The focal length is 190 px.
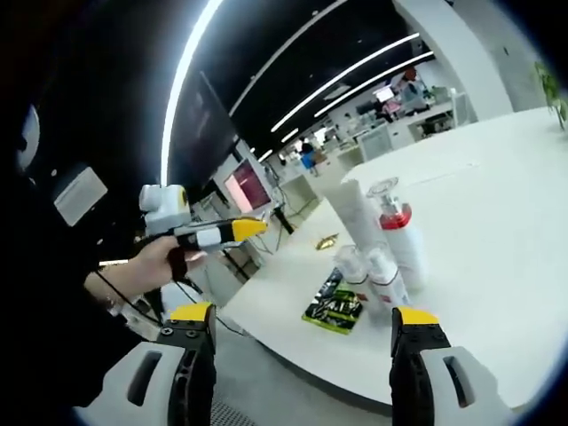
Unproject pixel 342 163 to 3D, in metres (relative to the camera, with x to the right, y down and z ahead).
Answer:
(0.697, -0.873, 2.653)

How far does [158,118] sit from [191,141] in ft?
6.87

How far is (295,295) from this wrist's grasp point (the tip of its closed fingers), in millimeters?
298

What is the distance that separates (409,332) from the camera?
6.9cm

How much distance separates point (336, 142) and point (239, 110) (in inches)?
111.23

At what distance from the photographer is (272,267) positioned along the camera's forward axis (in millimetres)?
619

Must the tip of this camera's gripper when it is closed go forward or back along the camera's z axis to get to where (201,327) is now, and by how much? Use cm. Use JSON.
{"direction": "back", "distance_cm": 5.2}

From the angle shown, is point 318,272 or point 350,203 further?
point 318,272

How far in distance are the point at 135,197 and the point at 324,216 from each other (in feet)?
14.17

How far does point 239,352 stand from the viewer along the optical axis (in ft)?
0.92

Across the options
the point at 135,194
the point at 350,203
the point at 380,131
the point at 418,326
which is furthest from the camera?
the point at 135,194

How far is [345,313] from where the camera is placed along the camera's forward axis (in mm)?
272

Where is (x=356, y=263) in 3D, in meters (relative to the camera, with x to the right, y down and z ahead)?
(0.071, 0.048, 0.207)

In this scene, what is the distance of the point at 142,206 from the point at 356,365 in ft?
1.19

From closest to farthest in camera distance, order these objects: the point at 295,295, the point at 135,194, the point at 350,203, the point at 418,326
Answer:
the point at 418,326 < the point at 350,203 < the point at 295,295 < the point at 135,194

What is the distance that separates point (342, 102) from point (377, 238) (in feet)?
18.23

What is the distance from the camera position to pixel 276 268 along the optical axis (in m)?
0.59

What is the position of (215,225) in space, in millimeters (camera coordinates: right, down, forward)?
(-109, 5, 238)

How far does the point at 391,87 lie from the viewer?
142.32 inches

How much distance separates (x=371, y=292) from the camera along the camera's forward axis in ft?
0.69

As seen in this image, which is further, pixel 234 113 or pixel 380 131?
pixel 234 113

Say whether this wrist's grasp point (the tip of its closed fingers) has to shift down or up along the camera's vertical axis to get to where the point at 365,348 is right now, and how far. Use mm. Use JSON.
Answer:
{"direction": "down", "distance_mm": 114}

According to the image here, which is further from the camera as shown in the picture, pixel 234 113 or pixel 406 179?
pixel 234 113

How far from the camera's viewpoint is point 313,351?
241 mm

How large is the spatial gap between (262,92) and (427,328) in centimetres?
429.7

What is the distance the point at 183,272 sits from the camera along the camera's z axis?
25.5 centimetres

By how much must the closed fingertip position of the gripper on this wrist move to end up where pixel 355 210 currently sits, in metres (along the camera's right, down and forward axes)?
(0.063, -0.069, 0.098)
